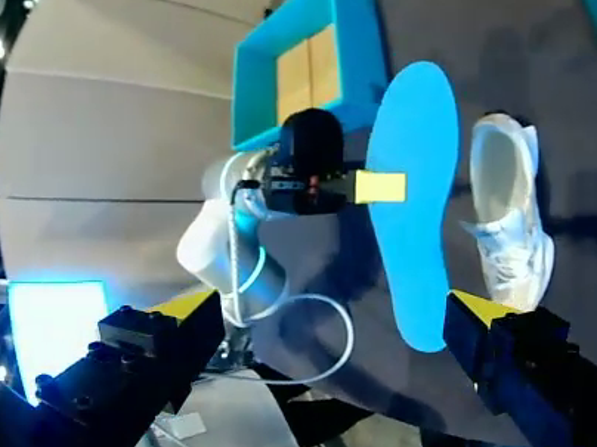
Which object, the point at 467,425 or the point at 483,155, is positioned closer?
the point at 483,155

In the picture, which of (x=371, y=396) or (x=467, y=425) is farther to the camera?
(x=371, y=396)

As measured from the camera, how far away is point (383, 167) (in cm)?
25.5

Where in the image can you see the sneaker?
[509,210]

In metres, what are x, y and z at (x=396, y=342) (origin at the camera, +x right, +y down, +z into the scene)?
(0.187, 0.243, 0.567)

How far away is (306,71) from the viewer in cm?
71.7

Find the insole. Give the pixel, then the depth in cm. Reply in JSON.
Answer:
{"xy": [410, 204], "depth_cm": 23.5}

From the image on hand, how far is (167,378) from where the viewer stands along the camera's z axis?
0.075 m

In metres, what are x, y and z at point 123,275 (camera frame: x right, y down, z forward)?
(-1.104, 0.353, 1.726)

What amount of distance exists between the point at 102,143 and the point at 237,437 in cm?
155.3

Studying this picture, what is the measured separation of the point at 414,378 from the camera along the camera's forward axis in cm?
53.6

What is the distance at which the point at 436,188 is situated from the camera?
214mm

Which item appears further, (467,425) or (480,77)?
(467,425)

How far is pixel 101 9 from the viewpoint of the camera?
4.356 ft

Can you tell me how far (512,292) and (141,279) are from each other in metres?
1.984

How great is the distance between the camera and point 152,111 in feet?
5.142

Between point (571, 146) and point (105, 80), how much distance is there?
1.897 m

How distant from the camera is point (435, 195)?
216 mm

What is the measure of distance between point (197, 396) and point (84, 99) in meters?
1.521
